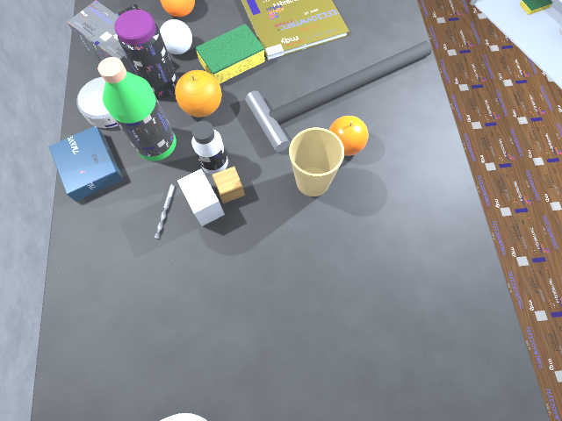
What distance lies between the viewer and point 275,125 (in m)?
0.640

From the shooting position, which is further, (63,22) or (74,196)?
(63,22)

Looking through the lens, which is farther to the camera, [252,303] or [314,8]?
[314,8]

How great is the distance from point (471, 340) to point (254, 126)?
45.5 centimetres

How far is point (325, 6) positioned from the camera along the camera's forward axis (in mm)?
751

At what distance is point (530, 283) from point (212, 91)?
1069 millimetres

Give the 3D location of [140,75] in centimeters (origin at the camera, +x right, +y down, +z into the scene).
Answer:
(-22.2, -21.4, 63.8)

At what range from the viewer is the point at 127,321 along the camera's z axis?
0.559 m

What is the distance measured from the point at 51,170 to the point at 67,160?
22.06 inches

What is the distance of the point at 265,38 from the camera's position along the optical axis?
2.382 feet

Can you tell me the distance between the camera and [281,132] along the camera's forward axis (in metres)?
0.638

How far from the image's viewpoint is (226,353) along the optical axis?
0.541m

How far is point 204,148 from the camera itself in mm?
572

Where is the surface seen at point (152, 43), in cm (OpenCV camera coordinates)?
(-18.8, -24.4, 58.6)

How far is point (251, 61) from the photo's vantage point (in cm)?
70.0

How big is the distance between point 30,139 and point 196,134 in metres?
0.693

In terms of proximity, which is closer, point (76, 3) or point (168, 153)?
point (168, 153)
